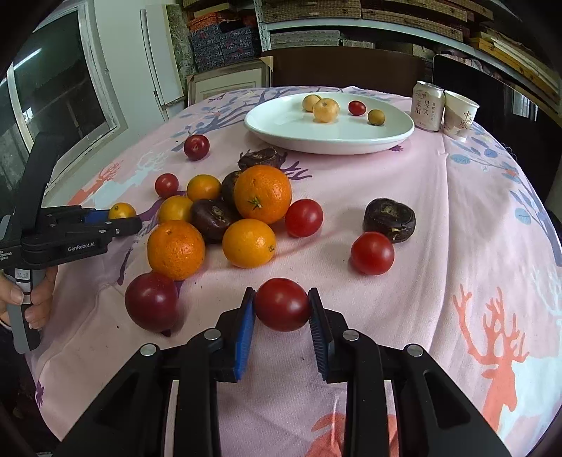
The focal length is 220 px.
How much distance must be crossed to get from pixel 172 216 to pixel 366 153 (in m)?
0.228

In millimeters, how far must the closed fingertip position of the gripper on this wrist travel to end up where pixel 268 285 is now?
26

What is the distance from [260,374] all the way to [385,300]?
92mm

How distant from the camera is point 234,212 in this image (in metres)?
0.180

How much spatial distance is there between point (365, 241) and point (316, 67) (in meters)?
1.175

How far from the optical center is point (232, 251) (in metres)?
0.142

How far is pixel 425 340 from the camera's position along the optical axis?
0.103m

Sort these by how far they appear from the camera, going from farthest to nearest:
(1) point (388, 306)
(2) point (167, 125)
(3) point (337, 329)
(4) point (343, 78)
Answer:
(4) point (343, 78), (2) point (167, 125), (1) point (388, 306), (3) point (337, 329)

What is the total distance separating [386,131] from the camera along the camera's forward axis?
0.272 meters

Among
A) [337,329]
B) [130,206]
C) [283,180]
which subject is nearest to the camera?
[337,329]

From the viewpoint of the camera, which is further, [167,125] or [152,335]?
[167,125]

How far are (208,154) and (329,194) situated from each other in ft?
0.656

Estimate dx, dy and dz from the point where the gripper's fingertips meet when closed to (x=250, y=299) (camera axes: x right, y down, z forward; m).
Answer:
(-0.018, -0.006, -0.021)

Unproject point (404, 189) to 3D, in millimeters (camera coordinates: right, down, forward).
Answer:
(126, -52, 194)

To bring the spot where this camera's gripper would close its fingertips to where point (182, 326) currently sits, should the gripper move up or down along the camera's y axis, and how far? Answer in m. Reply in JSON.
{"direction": "down", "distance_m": 0.024}

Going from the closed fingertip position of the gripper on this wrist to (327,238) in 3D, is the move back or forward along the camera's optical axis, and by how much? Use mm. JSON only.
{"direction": "forward", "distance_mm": 37}

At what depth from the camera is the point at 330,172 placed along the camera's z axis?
0.221m

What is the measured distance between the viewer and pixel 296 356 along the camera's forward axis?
0.113 metres

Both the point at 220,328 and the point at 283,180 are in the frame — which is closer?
the point at 220,328

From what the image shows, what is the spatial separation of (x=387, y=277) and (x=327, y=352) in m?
0.090

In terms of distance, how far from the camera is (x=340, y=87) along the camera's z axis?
0.897 m

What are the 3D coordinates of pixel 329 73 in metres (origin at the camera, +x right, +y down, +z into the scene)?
(0.248, -0.862, 0.866)

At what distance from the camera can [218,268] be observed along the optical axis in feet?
0.525

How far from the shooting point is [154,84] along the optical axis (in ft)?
3.134

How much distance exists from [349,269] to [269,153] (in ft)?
0.490

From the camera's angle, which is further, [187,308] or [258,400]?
[187,308]

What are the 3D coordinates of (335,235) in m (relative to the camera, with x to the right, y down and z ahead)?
(0.042, -0.003, 0.167)
